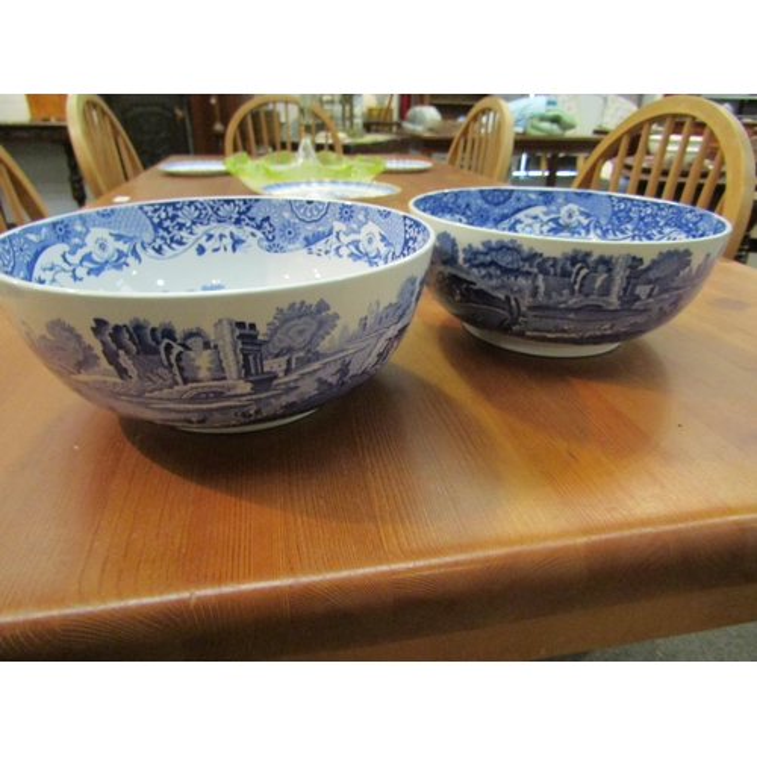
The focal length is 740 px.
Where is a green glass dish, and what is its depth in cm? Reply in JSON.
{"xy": [302, 168], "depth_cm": 127.4}
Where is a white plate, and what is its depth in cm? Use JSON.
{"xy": [330, 190], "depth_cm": 116.8}
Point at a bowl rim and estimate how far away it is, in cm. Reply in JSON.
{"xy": [566, 239], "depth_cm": 52.7}
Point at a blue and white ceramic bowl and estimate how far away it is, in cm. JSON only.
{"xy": [565, 265], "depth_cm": 53.3}
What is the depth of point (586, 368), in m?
0.60
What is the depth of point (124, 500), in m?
0.45
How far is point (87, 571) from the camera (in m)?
0.41
